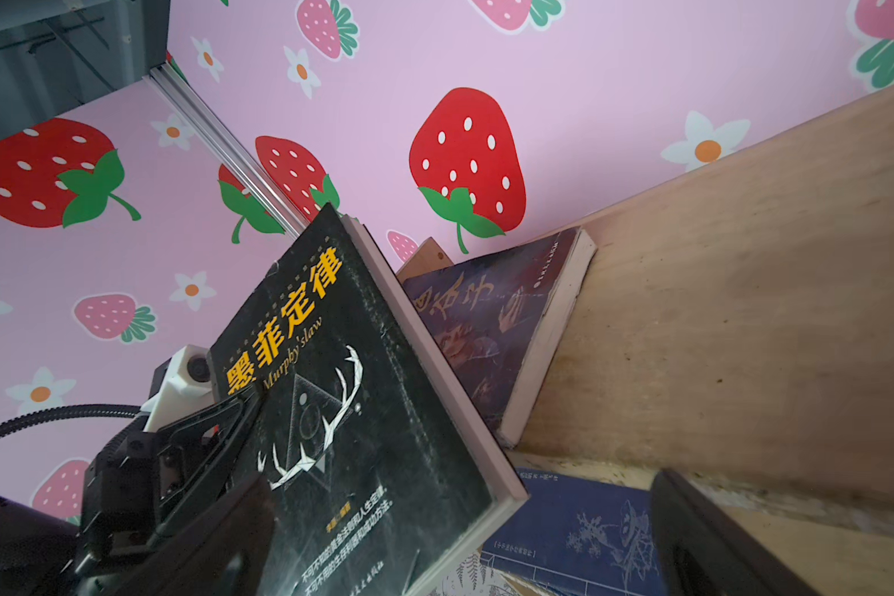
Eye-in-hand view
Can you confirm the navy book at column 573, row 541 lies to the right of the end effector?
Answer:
Yes.
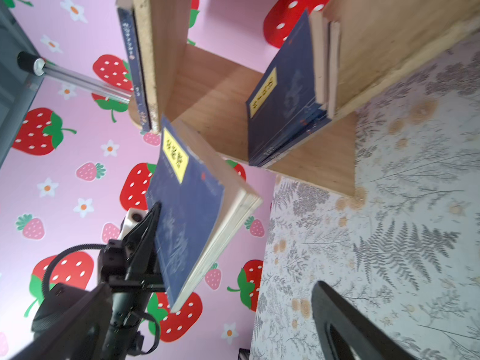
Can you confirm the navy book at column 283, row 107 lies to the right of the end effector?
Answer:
Yes.
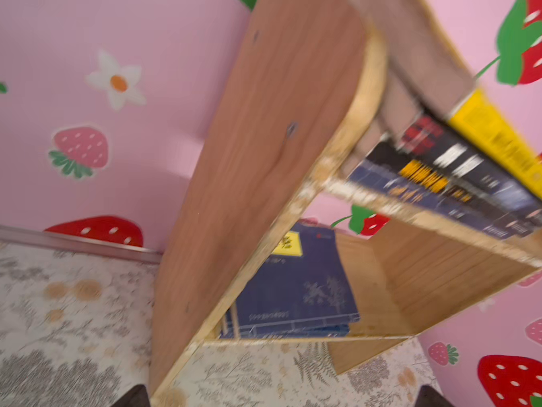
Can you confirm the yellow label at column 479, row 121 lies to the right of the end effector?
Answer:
Yes.
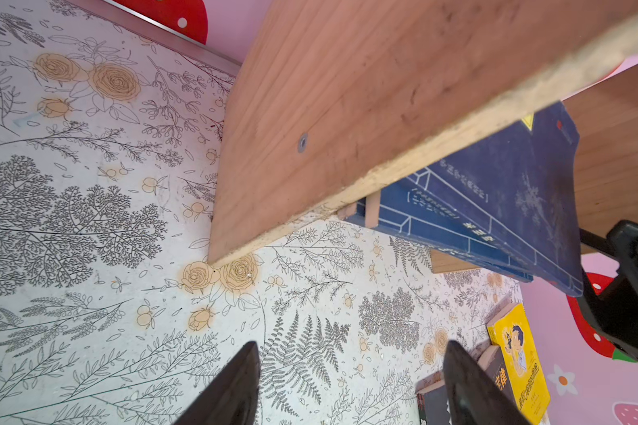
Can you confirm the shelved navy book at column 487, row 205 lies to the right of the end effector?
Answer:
Yes.
